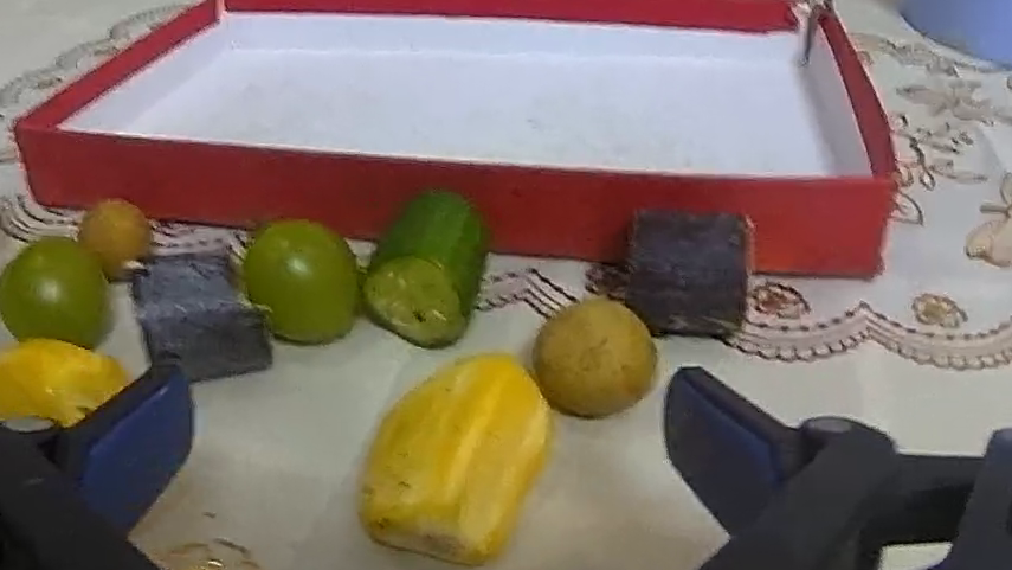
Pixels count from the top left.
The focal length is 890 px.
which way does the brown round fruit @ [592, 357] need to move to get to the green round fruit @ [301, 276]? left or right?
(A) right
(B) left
B
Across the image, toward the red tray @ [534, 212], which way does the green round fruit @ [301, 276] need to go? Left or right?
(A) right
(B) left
A
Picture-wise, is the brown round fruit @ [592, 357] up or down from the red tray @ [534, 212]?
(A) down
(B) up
A
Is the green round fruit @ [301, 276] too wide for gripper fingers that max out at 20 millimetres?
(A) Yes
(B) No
A
